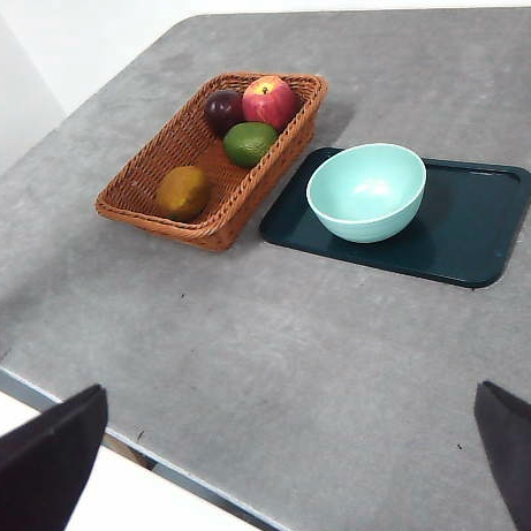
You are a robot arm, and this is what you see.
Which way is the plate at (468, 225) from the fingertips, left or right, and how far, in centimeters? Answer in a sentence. I need to move sideways to line up with the plate at (468, 225), and the move is 17.8 centimeters right.
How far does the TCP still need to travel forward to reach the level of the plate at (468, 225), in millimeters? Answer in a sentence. The axial distance from the jaws to the plate at (468, 225) is 403 millimeters.
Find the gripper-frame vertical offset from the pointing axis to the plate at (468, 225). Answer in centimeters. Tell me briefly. Shift 7.1 centimeters down.
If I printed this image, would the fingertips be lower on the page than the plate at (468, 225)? Yes.
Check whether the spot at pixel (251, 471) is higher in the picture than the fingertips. No.
